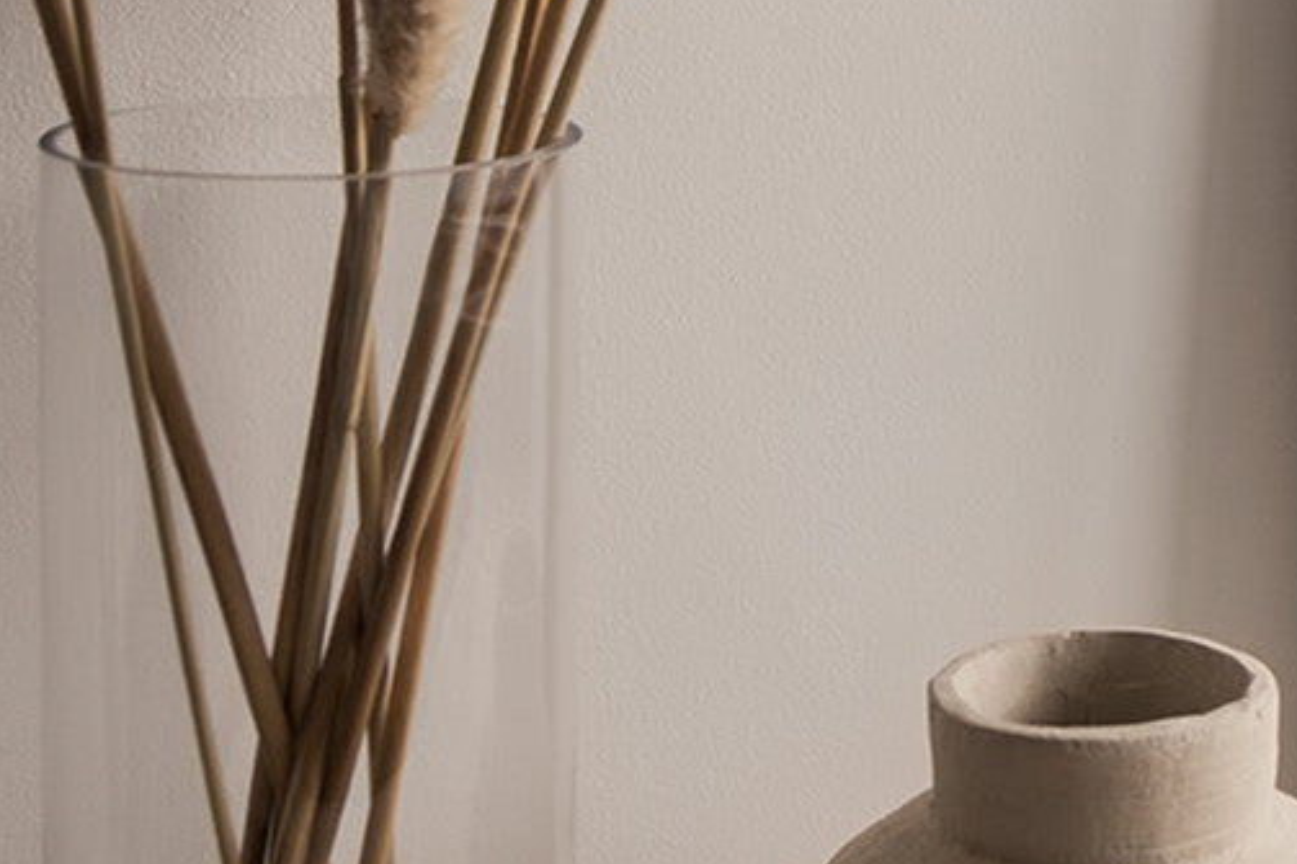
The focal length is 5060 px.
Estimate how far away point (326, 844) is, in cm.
110.9
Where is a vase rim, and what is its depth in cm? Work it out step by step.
Location: (253, 161)
Endpoints: (42, 143), (565, 153)
Size in pixels = √((565 - 42)² + (153 - 143)²) = 523 px
Physical size ≈ 11.9 cm
Distance from the camera = focal length × physical size / size in pixels = 5060 × 11.9 / 523 = 115.1 cm
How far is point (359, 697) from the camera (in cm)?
111.2
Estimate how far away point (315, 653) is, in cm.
112.0
